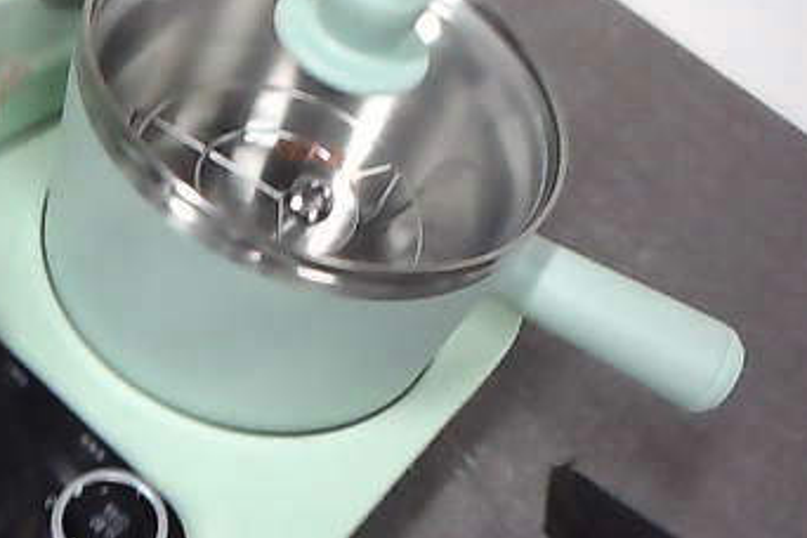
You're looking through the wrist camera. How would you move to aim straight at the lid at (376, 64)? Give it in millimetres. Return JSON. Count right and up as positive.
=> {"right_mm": 24, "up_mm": 11}
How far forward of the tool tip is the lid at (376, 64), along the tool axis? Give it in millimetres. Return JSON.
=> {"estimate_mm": 204}
